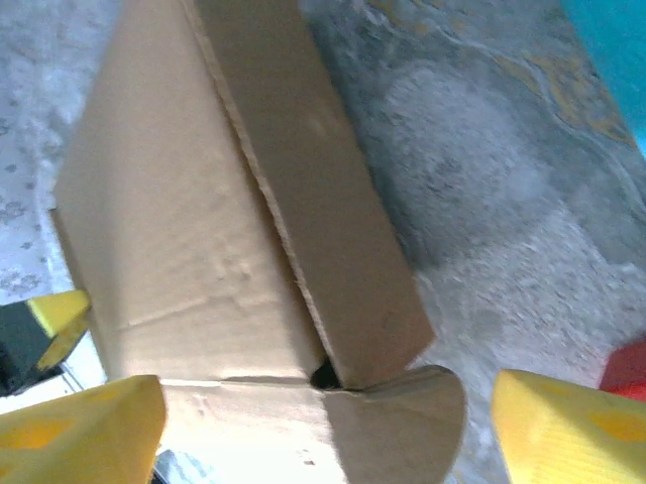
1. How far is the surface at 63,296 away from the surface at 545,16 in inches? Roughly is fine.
14 in
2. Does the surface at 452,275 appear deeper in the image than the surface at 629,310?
Yes
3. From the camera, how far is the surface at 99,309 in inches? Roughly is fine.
12 in
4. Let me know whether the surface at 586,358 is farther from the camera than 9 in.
No
